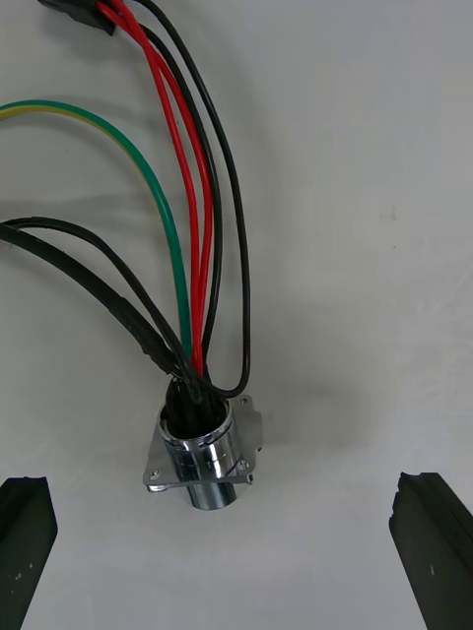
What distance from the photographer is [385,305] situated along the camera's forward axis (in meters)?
0.123

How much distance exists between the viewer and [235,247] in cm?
12.8

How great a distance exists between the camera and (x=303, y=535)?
14.1cm

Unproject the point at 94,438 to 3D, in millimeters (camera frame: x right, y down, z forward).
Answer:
(-54, 48, 148)

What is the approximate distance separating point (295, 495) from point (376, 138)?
0.403 feet

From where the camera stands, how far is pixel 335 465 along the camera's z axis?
13.4 centimetres

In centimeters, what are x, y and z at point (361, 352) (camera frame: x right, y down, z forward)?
(4.2, 1.3, 12.7)

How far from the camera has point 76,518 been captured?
15.6 cm

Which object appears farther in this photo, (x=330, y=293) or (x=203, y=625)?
(x=203, y=625)

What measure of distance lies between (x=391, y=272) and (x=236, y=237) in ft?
0.165

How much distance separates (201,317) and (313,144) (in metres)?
0.064

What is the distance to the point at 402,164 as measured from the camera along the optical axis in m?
0.116

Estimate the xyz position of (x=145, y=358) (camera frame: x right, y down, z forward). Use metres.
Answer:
(-0.032, 0.016, 0.140)

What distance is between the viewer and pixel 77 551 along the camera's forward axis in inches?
6.23

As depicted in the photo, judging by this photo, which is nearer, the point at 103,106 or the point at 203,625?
the point at 103,106

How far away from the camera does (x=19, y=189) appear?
13.7 centimetres

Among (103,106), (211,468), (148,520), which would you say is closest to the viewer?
(211,468)

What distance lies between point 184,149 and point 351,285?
7.0 centimetres

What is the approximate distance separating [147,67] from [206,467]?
0.125 metres

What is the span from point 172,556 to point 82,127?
6.42 inches

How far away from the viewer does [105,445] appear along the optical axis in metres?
0.148

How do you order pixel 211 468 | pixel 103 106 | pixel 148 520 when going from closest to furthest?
1. pixel 211 468
2. pixel 103 106
3. pixel 148 520

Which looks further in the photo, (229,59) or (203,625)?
(203,625)
